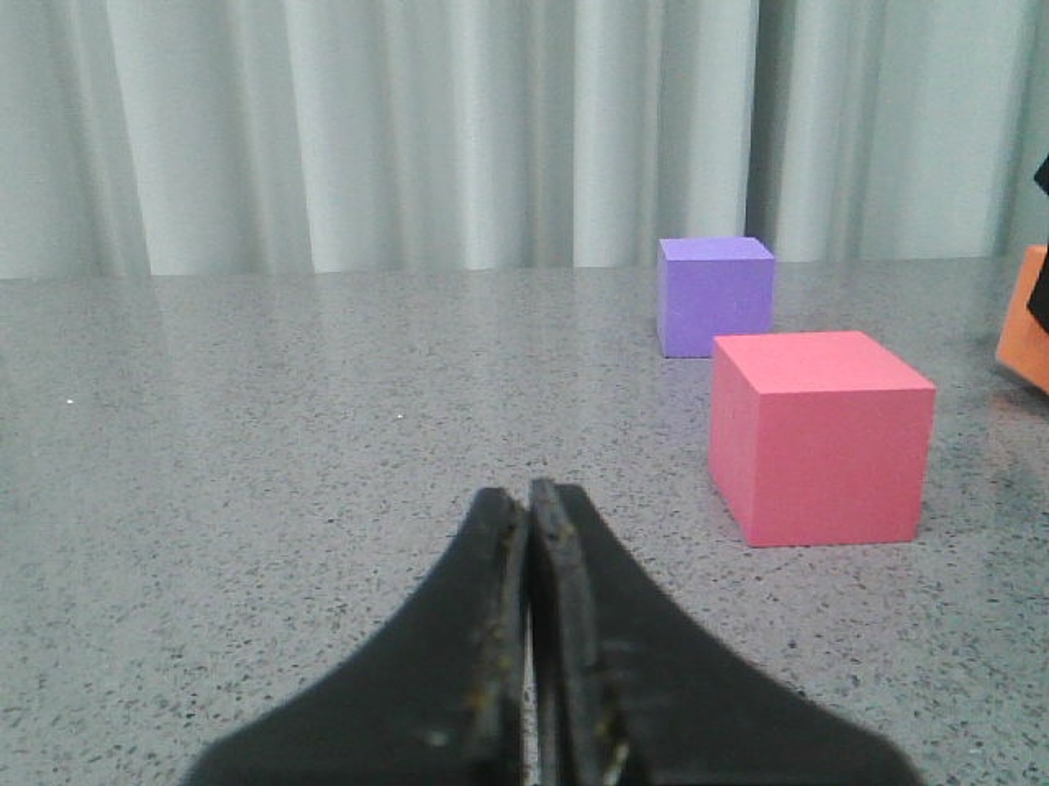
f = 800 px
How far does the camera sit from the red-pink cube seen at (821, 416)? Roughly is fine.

It's 27 centimetres away.

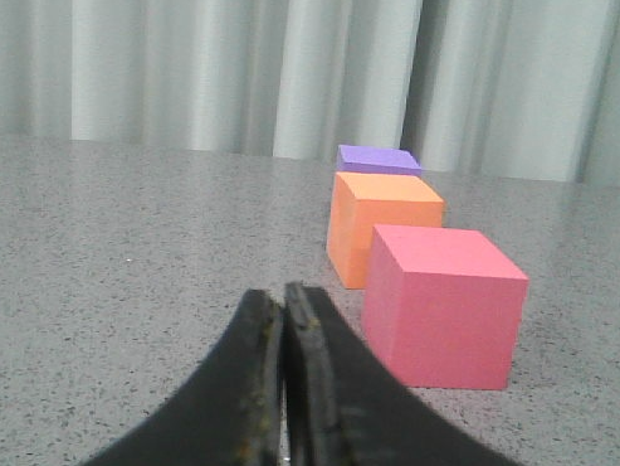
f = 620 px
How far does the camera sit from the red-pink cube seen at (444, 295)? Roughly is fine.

It's 28 centimetres away.

